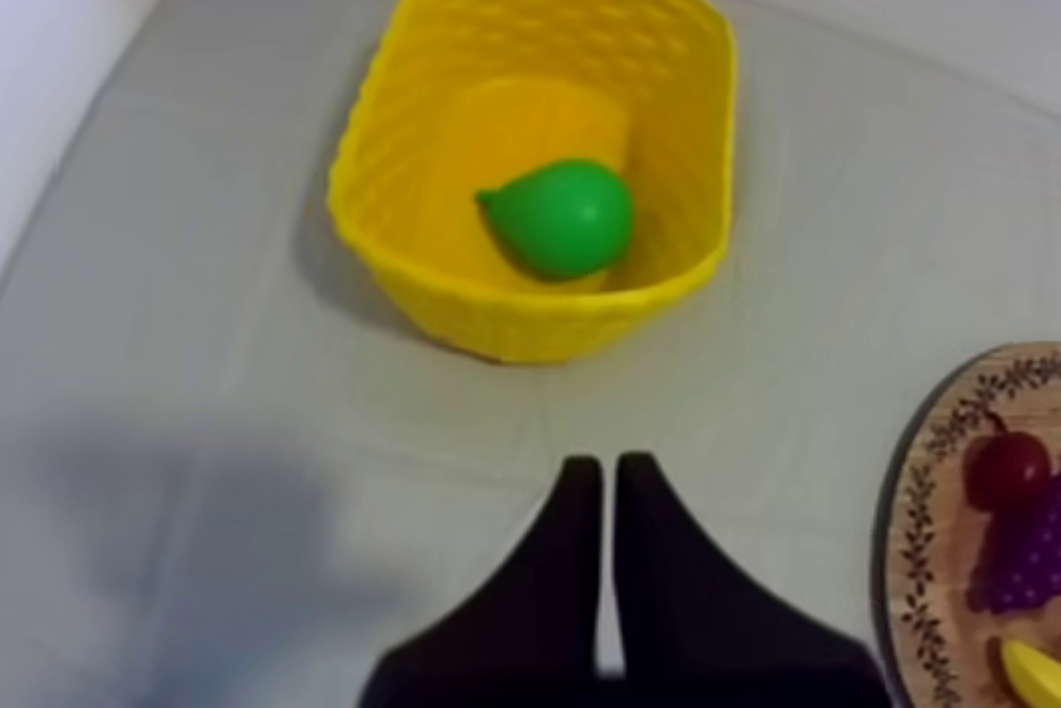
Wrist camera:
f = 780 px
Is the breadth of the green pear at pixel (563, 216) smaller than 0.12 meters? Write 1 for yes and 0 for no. 1
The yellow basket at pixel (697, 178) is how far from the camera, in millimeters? 407 millimeters
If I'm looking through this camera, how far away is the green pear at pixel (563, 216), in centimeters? 43 centimeters
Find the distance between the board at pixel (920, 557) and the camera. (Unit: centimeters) 43 centimeters
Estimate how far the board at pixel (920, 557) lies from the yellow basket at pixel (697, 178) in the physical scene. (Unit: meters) 0.26 meters
